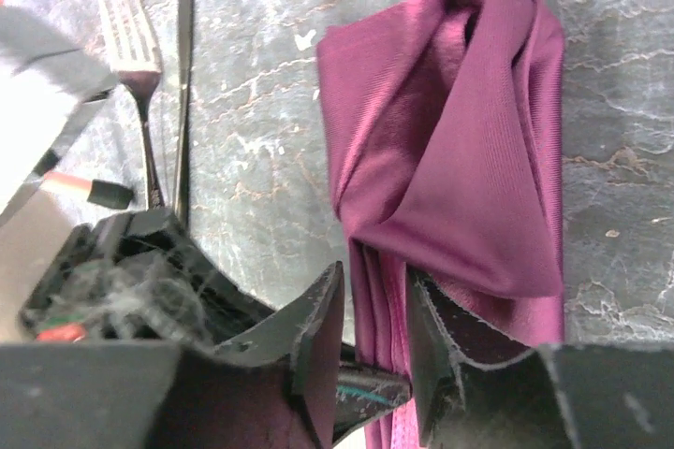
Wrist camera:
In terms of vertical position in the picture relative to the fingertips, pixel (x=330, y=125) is further up.
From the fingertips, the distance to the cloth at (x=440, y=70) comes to 7.3 cm.
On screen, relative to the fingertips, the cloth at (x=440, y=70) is higher.
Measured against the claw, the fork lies left.
